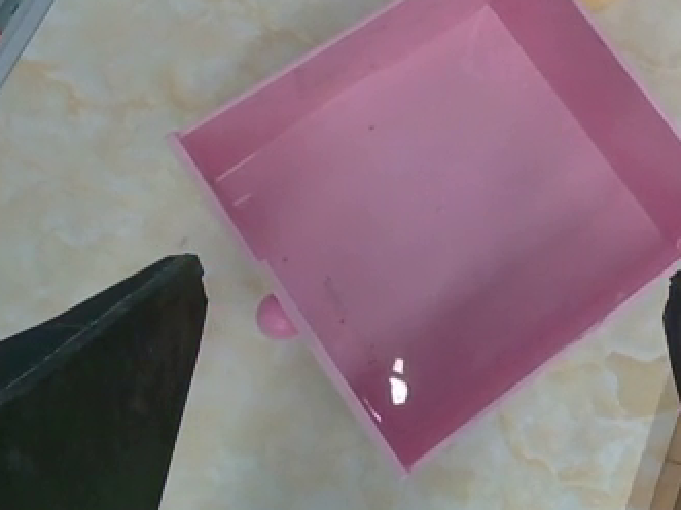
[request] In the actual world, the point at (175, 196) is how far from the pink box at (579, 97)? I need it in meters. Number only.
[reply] 0.189
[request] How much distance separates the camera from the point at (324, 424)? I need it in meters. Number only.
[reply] 0.357
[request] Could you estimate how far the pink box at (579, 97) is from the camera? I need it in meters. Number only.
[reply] 0.354
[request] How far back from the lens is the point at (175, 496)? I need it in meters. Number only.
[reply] 0.353
